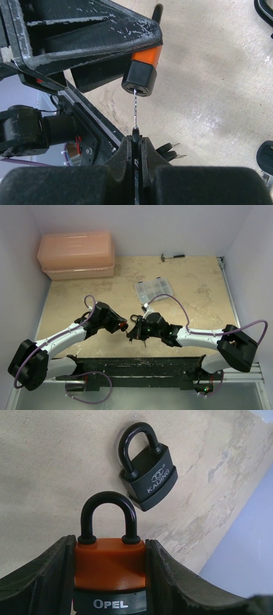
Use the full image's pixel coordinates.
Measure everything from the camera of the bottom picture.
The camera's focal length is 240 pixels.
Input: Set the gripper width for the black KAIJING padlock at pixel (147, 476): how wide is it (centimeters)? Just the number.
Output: 5.2
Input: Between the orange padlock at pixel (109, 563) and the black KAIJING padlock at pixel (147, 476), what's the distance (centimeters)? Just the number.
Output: 11.4
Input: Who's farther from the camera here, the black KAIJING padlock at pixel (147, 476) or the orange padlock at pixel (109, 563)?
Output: black KAIJING padlock
